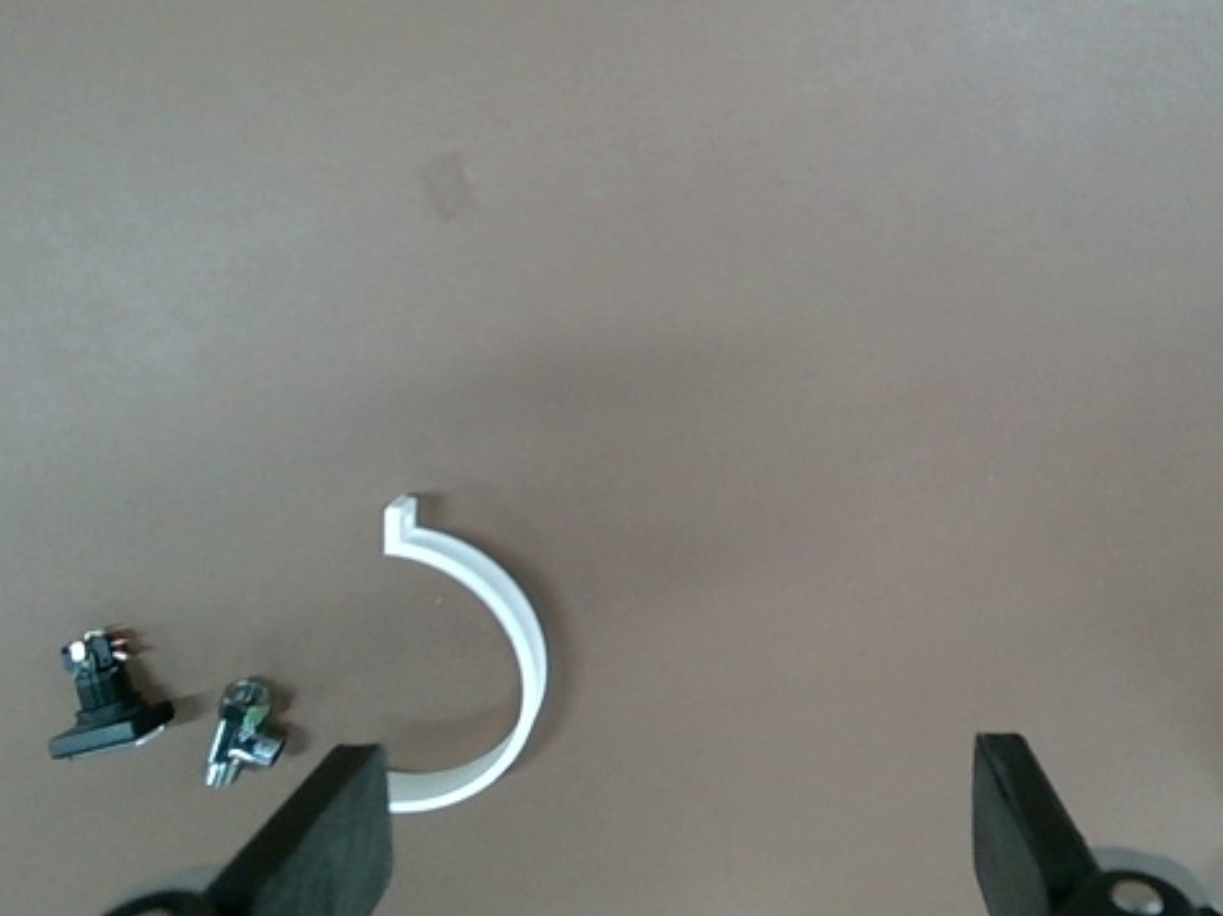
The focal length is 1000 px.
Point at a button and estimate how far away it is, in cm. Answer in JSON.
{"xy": [244, 729], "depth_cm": 54.7}
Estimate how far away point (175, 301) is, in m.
0.51
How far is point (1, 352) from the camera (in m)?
0.52
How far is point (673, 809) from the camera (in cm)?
56.9
